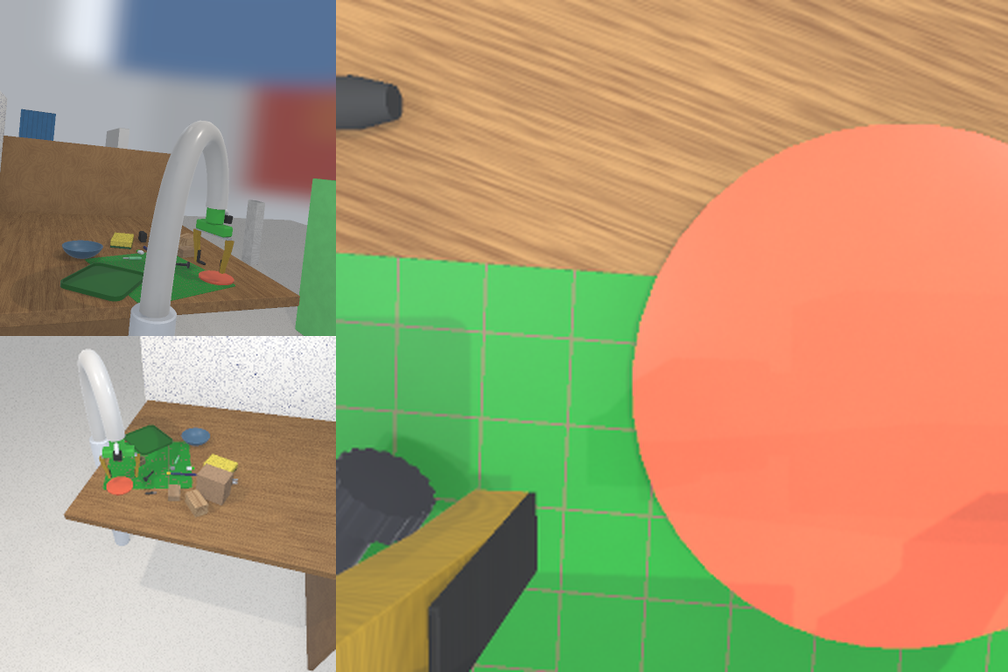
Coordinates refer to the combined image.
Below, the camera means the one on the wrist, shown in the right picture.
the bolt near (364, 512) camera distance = 14.7 centimeters.
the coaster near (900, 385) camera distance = 14.3 centimeters.
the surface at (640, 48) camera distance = 14.4 centimeters.
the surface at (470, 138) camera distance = 15.2 centimeters.
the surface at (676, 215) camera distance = 14.9 centimeters.
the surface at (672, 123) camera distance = 14.6 centimeters.
